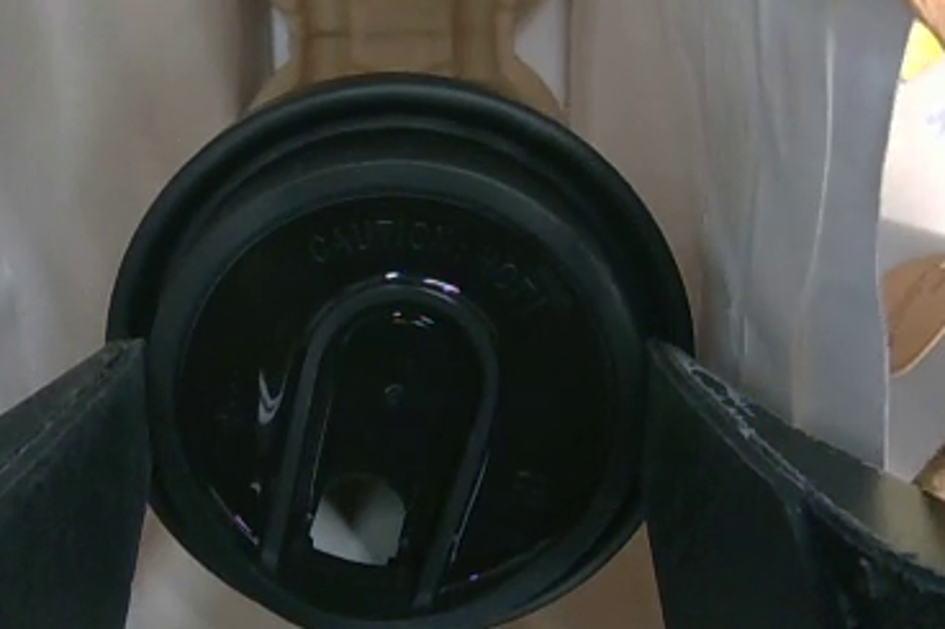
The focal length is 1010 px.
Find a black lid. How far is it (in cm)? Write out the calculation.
Location: (399, 288)
Edge pixels: (337, 82), (477, 627)
Size in the image = sqrt((477 - 337)**2 + (627 - 82)**2) = 563 px
Physical size ~ 8.0 cm
Distance from the camera = focal length * physical size / size in the image = 1010 * 8.0 / 563 = 14.4 cm
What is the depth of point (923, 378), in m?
0.362
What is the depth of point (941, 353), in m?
0.358
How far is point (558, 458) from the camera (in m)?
0.143
